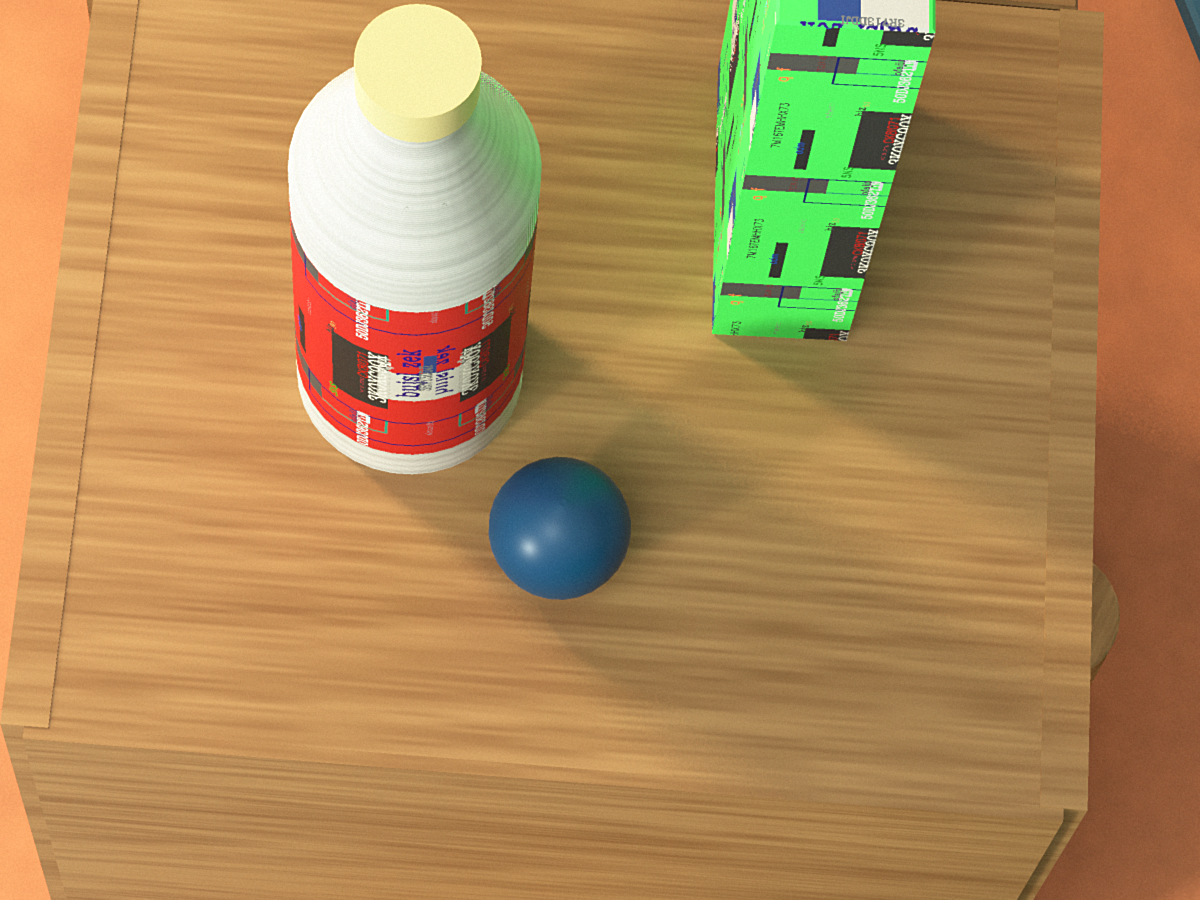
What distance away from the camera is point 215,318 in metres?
1.10

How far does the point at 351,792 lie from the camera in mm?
1078

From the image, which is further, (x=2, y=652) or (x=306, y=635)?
(x=2, y=652)

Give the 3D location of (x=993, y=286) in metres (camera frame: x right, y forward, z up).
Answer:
(0.112, 1.116, 0.047)

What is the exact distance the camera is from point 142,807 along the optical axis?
3.627 feet

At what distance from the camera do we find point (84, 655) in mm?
1061

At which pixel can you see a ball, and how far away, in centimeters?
[559, 528], 104.2 centimeters

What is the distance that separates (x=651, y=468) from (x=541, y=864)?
126 mm

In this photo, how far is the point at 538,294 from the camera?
43.60 inches

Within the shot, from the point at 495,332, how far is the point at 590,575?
0.252 feet

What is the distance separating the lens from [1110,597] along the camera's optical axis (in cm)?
133.0

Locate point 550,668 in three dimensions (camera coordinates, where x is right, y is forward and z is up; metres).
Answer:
(-0.013, 1.067, -0.059)

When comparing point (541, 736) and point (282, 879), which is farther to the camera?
point (282, 879)

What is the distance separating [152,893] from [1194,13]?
0.55m

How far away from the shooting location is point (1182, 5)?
4.872 feet

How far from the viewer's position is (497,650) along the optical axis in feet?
3.50

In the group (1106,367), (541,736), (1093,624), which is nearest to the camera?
(541,736)

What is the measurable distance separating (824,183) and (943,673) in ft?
0.48
